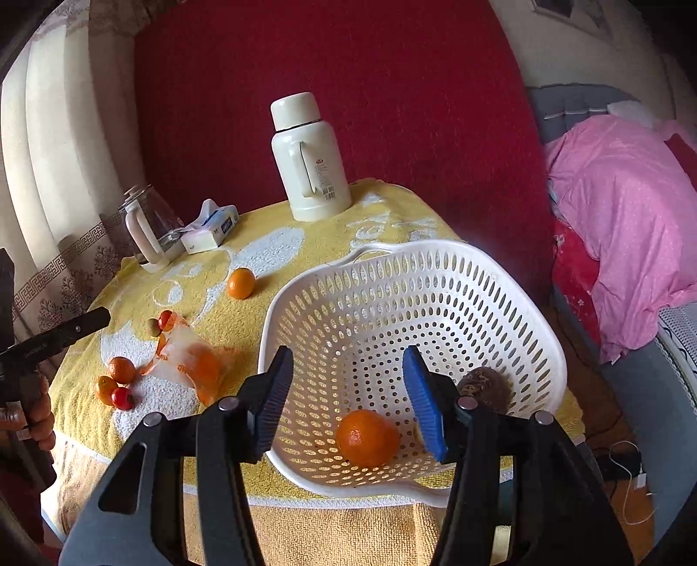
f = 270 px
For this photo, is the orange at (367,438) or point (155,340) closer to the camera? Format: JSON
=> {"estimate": "orange at (367,438)"}
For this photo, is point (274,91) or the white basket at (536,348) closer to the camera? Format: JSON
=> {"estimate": "white basket at (536,348)"}
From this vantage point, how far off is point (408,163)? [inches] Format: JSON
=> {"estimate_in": 35.7}
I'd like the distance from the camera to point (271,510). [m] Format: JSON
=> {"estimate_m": 0.127}
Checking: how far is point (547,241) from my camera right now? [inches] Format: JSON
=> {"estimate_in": 36.9}
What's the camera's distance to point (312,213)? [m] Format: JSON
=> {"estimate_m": 0.495}
